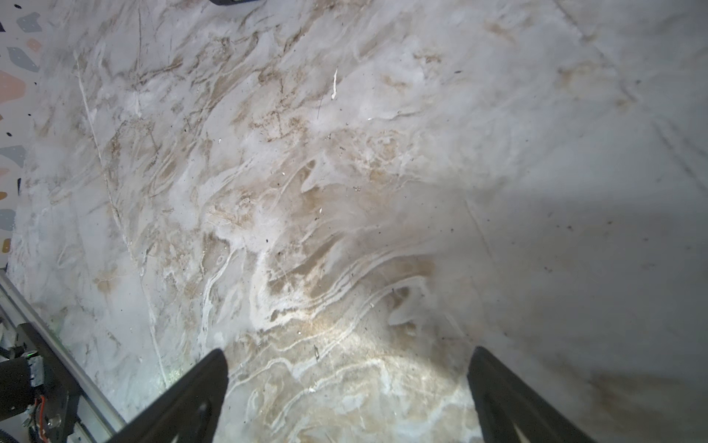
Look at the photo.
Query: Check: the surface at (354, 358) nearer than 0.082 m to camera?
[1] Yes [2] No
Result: 2
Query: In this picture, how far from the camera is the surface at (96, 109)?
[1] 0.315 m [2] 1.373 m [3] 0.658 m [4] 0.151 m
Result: 1
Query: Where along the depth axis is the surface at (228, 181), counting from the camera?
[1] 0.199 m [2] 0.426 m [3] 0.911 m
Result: 1
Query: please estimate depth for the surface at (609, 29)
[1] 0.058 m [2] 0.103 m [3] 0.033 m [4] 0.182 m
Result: 2
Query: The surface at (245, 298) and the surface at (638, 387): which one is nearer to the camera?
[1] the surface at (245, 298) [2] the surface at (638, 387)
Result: 2
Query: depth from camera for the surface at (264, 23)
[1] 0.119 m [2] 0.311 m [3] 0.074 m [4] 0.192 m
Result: 4
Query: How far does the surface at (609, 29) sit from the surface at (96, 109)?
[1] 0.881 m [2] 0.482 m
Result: 2
